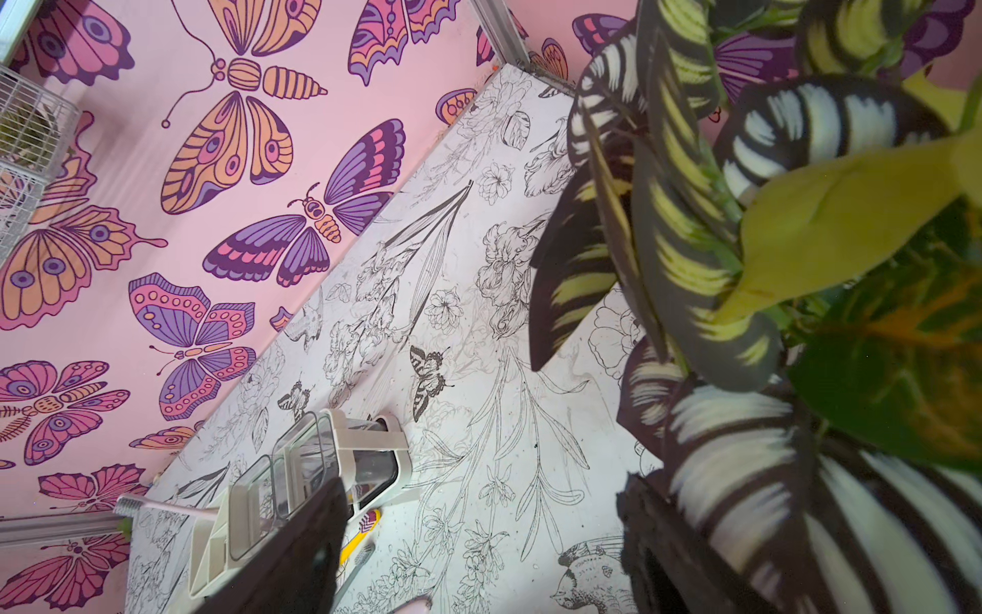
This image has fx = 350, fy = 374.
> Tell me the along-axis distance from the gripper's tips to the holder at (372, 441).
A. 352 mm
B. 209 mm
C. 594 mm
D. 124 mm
B. 209 mm
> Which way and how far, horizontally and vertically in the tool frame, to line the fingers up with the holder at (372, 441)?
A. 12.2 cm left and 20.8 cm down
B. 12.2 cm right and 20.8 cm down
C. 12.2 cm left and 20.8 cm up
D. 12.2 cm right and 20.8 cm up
A. 12.2 cm left and 20.8 cm down
